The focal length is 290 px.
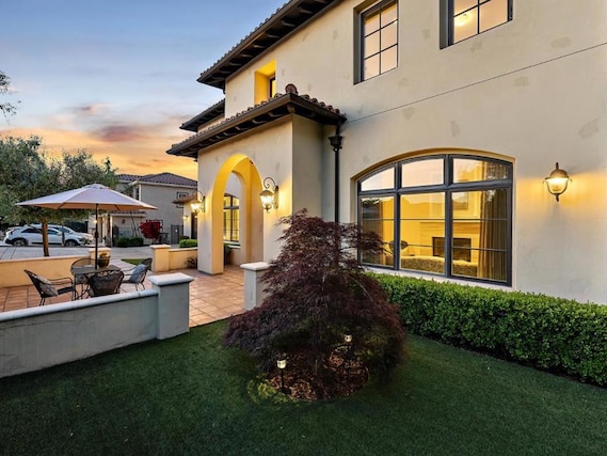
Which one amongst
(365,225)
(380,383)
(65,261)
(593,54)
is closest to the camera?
(380,383)

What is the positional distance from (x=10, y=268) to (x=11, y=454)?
840cm

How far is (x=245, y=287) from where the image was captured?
6669 mm

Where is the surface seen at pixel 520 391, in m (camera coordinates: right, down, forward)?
(2.74, 2.06, 3.60)

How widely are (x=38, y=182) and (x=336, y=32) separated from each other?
1173cm

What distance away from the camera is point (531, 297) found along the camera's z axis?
444 centimetres

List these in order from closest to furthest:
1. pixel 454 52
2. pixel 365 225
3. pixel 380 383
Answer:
pixel 380 383 < pixel 454 52 < pixel 365 225

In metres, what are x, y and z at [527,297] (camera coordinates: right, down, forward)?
(3.50, 1.08, 4.45)

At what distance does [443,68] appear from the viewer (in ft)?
19.9

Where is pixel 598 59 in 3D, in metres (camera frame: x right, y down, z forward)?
(4.63, -2.64, 4.44)

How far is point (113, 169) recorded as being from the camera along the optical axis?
14.9 m

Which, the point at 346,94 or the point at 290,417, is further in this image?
the point at 346,94

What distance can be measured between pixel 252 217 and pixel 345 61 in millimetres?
7546

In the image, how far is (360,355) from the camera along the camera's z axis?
3.72 metres

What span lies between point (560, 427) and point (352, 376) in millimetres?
2226

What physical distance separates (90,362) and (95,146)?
48.9 ft

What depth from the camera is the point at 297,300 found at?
3.52 metres

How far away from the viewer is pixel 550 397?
347cm

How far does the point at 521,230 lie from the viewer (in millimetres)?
5150

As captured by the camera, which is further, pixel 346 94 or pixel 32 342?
pixel 346 94

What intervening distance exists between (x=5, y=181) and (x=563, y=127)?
15.8m

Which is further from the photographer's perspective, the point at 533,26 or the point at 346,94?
the point at 346,94

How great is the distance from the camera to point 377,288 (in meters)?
3.78
